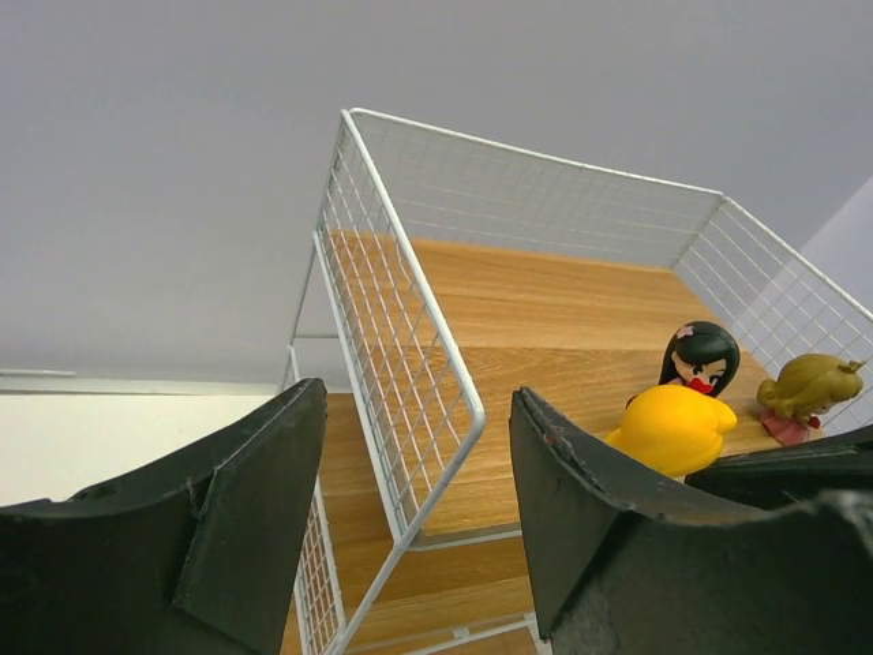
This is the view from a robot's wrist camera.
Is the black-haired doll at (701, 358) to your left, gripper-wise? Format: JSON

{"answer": false}

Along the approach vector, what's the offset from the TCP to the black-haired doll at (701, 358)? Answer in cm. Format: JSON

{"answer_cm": 7.5}

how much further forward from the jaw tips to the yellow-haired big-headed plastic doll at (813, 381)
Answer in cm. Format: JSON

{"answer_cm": 8.5}

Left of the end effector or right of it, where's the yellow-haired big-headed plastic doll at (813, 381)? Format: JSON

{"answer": "right"}

